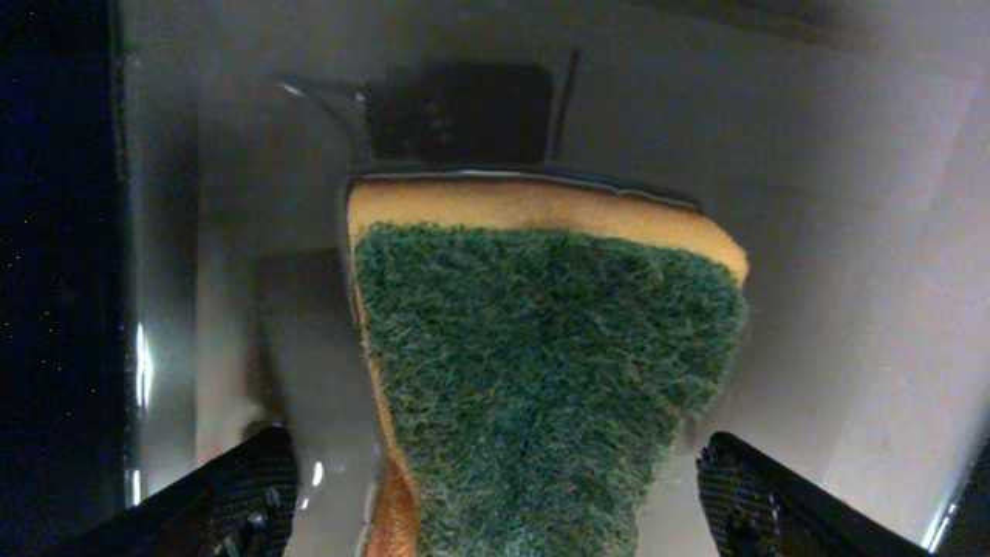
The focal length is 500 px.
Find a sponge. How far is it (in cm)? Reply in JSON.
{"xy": [551, 307], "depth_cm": 7.6}
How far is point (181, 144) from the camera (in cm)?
7.9
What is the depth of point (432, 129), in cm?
8.2
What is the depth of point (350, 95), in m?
0.079
